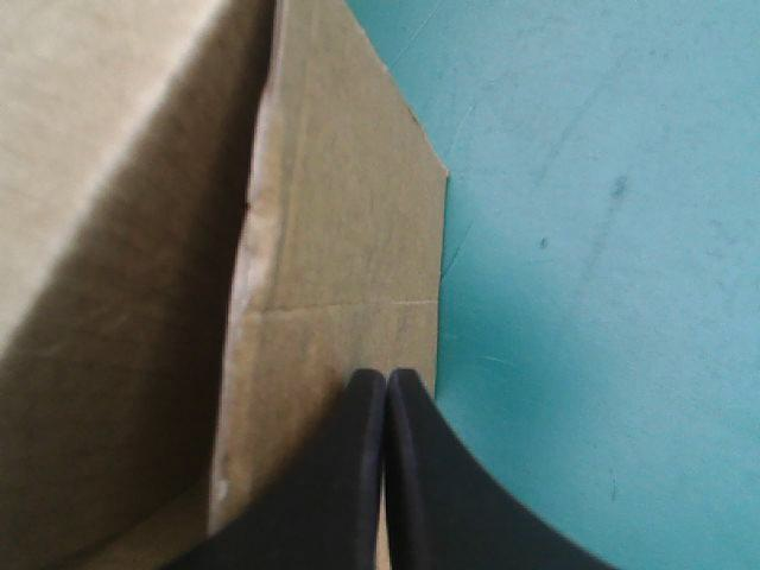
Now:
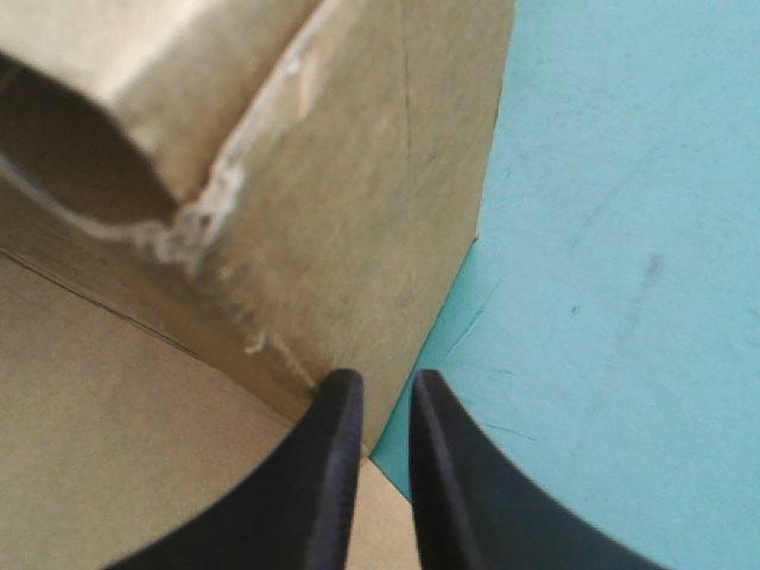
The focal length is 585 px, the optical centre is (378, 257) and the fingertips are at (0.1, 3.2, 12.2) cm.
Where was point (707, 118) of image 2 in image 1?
[678, 14]
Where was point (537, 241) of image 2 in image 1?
[505, 177]
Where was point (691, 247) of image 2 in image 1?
[657, 164]
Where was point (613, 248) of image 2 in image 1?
[579, 176]
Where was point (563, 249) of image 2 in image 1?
[531, 183]
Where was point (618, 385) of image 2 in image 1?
[585, 308]
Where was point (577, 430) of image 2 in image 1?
[549, 353]
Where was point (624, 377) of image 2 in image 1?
[591, 299]
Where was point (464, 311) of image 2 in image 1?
[442, 256]
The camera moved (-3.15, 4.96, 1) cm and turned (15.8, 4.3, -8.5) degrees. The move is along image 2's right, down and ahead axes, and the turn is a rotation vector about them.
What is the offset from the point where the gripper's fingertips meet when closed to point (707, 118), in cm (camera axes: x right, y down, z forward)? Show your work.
Match in image 1: (678, 14)
Lens distortion: small
Without the rotation = (678, 14) rotated by (-15.8, -4.3, 8.5) degrees = (627, 231)
Disparity in y = 231 - 118 = 113 px
Pixels from centre = 231 - 257 = -26 px
Depth = (focal length × move down - pixels from centre × move ahead) / disparity = (585 × 4.96 - (-26) × 1) / 113 = (2901.6 - (-26)) / 113 = 2927.6 / 113 = 25.9 cm
Right of the camera ≈ 14.4 cm
Down from the camera ≈ -6.1 cm
Offset = (right, down, depth) - fingertips = (14.4, -6.1, 25.9) - (0.1, 3.2, 12.2) = (14.3, -9.3, 13.7) cm
Between the fingers? no
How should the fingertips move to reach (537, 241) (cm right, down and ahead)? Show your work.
Match in image 1: (505, 177)
Lens distortion: small
Without the rotation = (505, 177) rotated by (-15.8, -4.3, 8.5) degrees = (458, 355)
Disparity in y = 355 - 241 = 114 px
Pixels from centre = 355 - 257 = 98 px
Depth = (focal length × move down - pixels from centre × move ahead) / disparity = (585 × 4.96 - 98 × 1) / 114 = (2901.6 - 98) / 114 = 2803.6 / 114 = 24.6 cm
Right of the camera = (x - centre x) × depth / focal length = (537 - 378) × 24.6 / 585 = 6.7 cm
Down from the camera = (y - centre y) × depth / focal length = (241 - 257) × 24.6 / 585 = -0.7 cm
Offset = (right, down, depth) - fingertips = (6.7, -0.7, 24.6) - (0.1, 3.2, 12.2) = (6.6, -3.9, 12.4) cm
Between the fingers? no
